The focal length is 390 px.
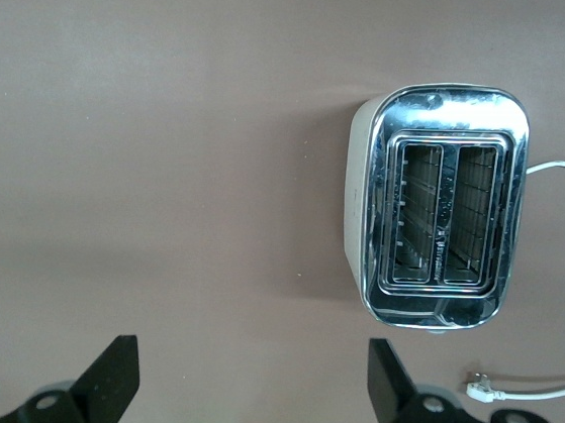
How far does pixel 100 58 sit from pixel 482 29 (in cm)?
52.3

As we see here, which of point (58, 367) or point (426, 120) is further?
point (58, 367)

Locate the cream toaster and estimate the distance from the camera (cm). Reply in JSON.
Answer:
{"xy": [442, 218], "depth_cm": 38.1}

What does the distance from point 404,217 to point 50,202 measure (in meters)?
0.513

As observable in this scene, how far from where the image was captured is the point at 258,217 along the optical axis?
57.7 centimetres

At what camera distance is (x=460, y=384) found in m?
0.618

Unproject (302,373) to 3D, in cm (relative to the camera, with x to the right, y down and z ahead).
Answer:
(3.2, 25.7, 62.5)

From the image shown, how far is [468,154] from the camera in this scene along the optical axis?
413mm

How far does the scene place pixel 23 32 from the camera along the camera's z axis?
0.537 m

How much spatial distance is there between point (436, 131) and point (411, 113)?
29 mm

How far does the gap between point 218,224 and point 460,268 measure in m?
0.331

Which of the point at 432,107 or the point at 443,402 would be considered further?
the point at 432,107

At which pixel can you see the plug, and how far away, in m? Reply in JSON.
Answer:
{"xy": [482, 390], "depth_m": 0.601}

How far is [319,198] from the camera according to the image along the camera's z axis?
0.567 metres

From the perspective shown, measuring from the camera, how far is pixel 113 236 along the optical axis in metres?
0.592

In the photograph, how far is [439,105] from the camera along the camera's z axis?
0.359 m

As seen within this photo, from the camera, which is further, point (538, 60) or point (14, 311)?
point (14, 311)

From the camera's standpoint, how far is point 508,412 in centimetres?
10.0

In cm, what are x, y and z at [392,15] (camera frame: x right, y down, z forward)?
(14.7, -26.2, 51.4)
